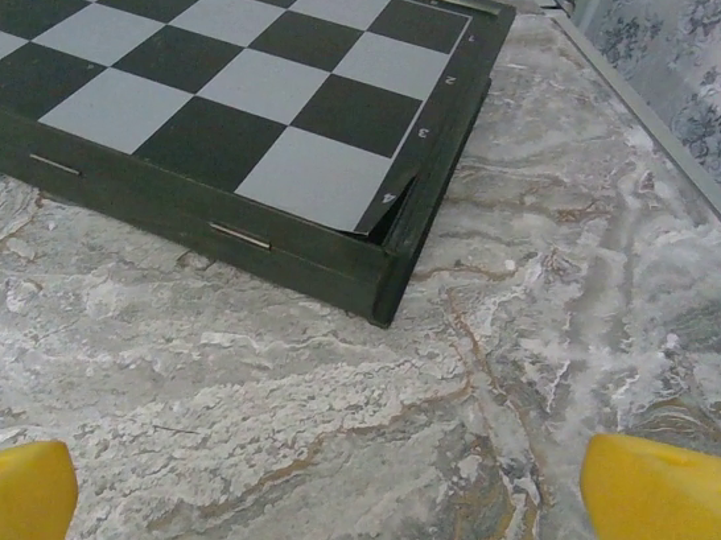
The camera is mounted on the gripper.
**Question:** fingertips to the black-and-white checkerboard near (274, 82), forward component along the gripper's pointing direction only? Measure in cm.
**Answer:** about 14.8 cm

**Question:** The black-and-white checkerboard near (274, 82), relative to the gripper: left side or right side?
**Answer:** left

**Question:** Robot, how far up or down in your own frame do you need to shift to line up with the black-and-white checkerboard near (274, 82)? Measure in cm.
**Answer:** up 5.1 cm

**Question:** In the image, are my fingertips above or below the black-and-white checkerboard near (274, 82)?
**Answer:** below

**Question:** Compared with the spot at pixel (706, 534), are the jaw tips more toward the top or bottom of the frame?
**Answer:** top

